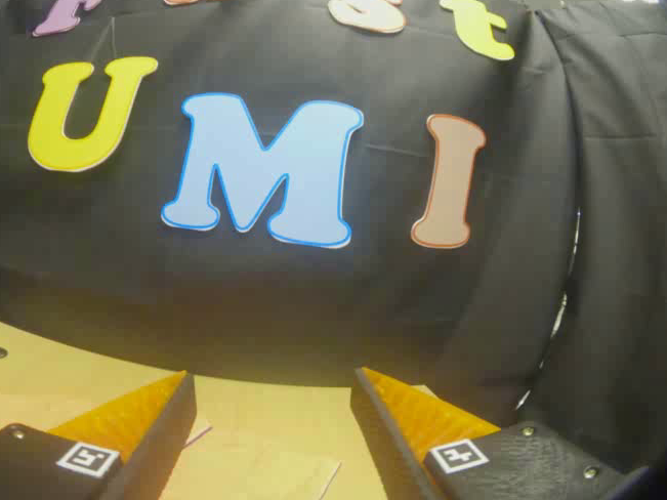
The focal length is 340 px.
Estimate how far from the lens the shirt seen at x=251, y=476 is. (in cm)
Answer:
34.4 centimeters
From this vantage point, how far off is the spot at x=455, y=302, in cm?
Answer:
71.4 centimeters
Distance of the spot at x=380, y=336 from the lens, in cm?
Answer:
69.1 centimeters
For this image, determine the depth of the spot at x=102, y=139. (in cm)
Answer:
48.8 centimeters
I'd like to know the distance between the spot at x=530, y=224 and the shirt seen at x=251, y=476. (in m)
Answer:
0.780 meters
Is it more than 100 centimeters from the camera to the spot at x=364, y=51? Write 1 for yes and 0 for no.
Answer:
0
